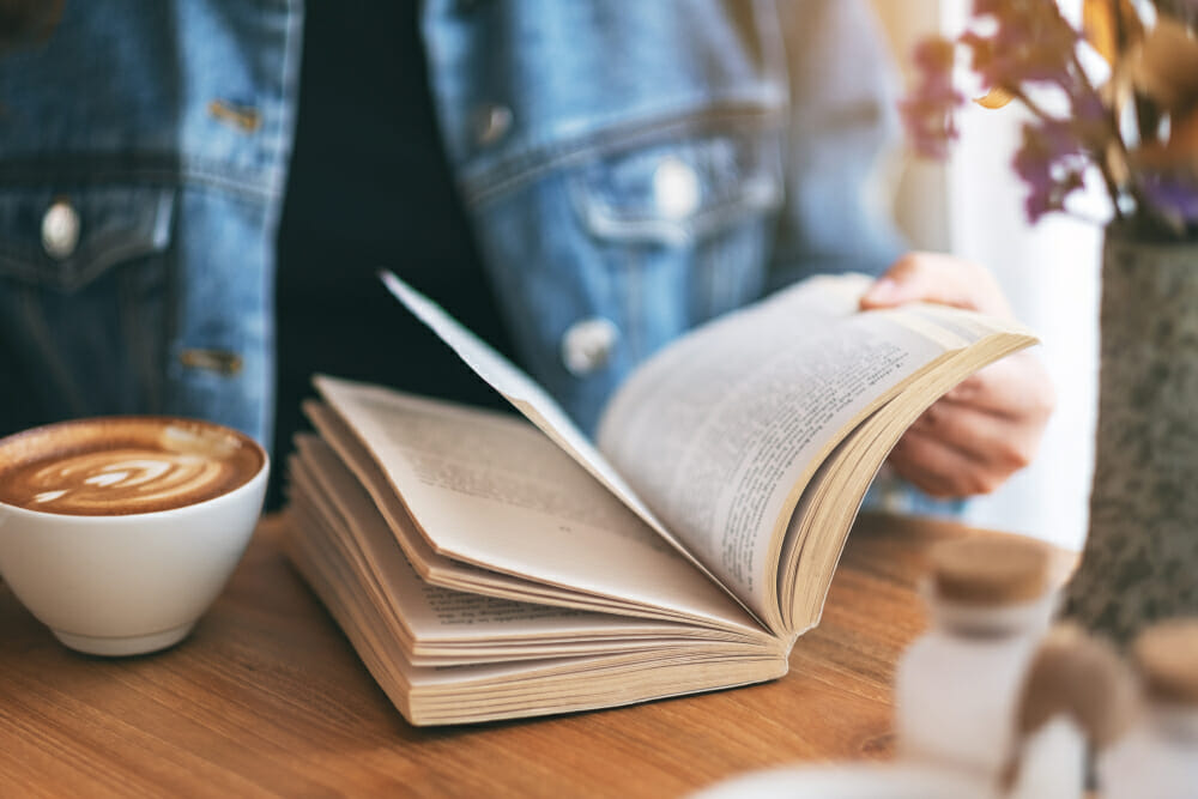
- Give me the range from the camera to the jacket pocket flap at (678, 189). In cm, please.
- 68.1 centimeters.
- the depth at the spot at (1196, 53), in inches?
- 11.8 inches.
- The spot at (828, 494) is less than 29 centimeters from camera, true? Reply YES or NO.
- NO.
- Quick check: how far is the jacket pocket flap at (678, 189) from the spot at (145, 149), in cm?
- 23.1 centimeters.
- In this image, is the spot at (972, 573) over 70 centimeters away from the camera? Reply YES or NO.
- NO.
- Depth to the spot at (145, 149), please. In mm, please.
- 614 millimeters.
